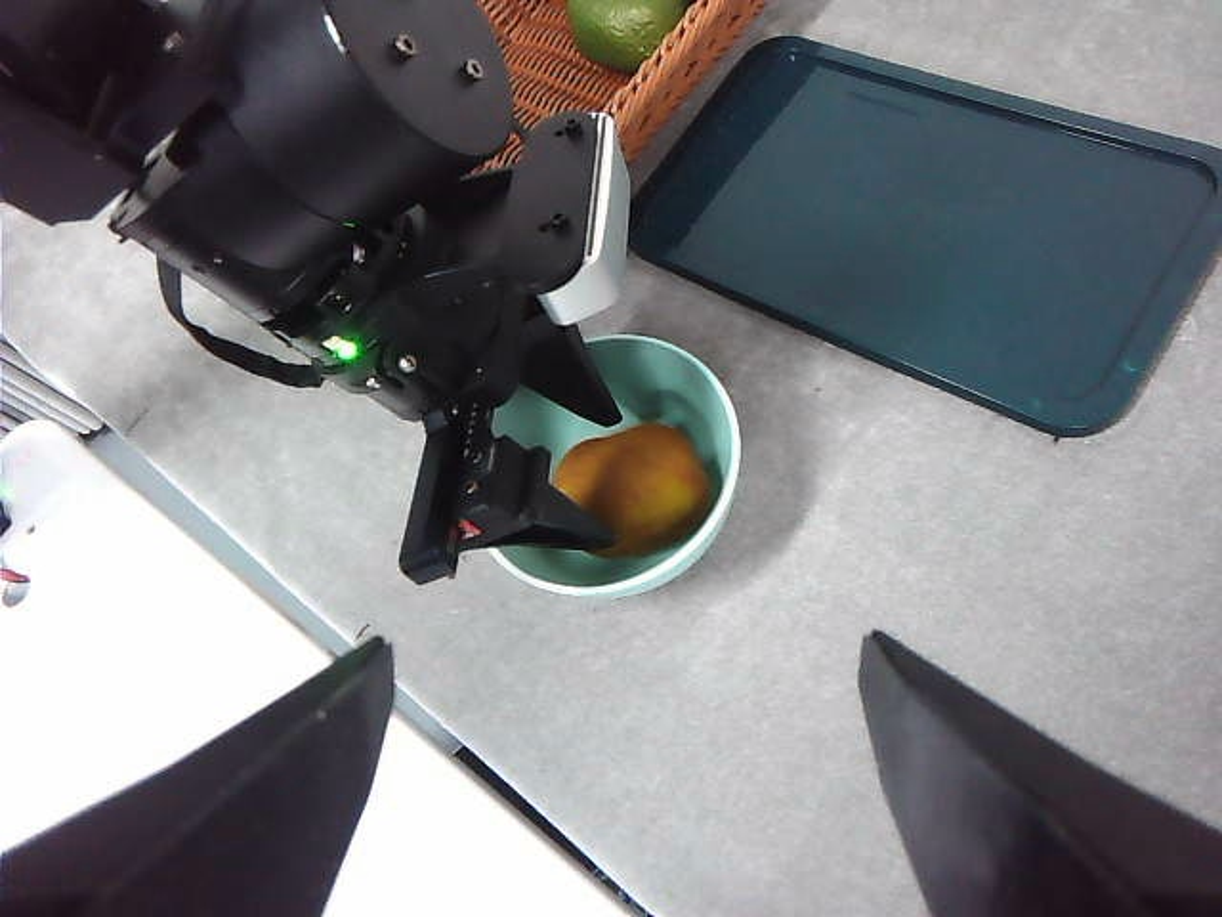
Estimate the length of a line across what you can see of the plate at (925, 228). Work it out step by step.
Physical span ≈ 27.0 cm
Opposite edges: (700, 112), (1184, 312)
Span in the image = √((1184 − 700)² + (312 − 112)²) = 524 px
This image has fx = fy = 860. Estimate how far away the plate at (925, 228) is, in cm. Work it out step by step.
Depth = focal length × physical span / span in the image = 860 × 27.0 / 524 = 44.3 cm
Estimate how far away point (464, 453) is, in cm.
29.3
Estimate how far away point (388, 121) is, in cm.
19.6
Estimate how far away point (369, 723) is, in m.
0.11
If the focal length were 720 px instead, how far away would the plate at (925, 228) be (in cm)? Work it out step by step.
Depth = focal length × physical span / span in the image = 720 × 27.0 / 524 = 37.1 cm
